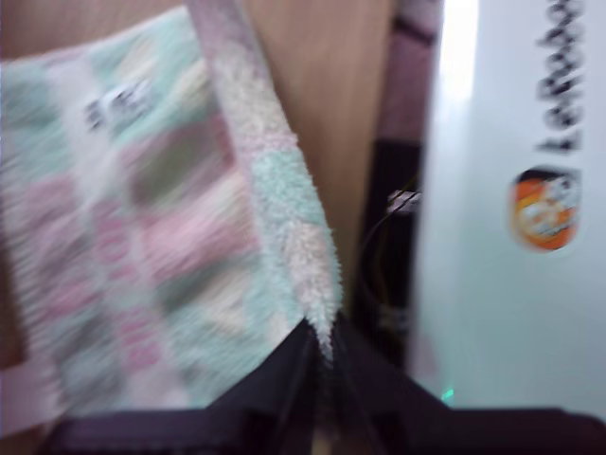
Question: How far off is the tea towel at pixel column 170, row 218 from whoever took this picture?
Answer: About 22.7 centimeters

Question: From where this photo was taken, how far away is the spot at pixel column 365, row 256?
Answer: About 23.1 centimeters

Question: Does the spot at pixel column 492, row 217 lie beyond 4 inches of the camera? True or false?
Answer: True

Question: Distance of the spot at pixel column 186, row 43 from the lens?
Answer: About 24.3 centimeters

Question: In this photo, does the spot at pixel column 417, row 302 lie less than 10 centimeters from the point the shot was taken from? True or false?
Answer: False

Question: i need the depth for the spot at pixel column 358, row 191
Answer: About 23.7 centimeters

